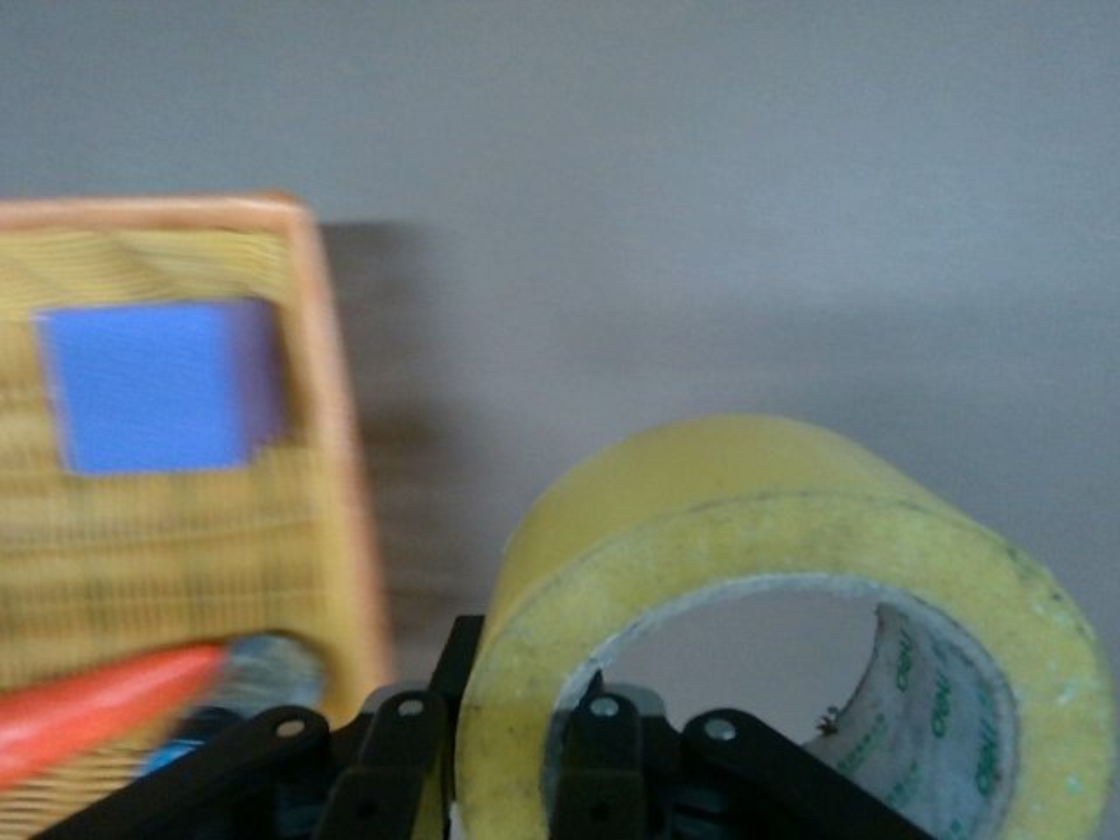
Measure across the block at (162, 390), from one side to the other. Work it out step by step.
Actual size ≈ 6.1 cm
Edges: (157, 302), (168, 472)
Size in the image = √((168 − 157)² + (472 − 302)²) = 170 px
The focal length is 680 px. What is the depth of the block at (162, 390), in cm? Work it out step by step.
Depth = focal length × actual size / size in the image = 680 × 6.1 / 170 = 24.4 cm
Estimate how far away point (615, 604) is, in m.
0.111
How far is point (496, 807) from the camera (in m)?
0.121
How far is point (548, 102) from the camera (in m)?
0.297
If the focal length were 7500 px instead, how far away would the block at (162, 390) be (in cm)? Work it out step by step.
Depth = focal length × actual size / size in the image = 7500 × 6.1 / 170 = 269.1 cm
